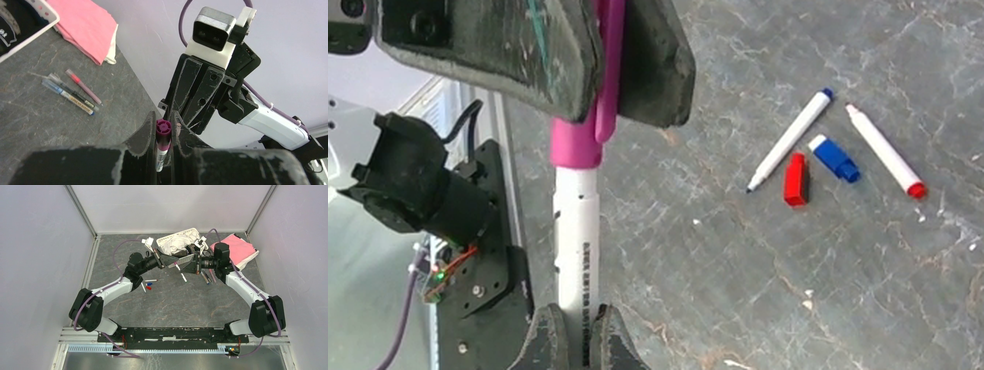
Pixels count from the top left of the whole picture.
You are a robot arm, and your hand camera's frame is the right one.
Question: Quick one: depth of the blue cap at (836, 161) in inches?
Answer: Close to 15.9 inches.

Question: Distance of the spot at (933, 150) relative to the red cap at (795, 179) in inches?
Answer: roughly 3.1 inches

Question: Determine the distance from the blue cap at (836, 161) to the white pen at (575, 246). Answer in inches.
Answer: Around 11.8 inches, point to point.

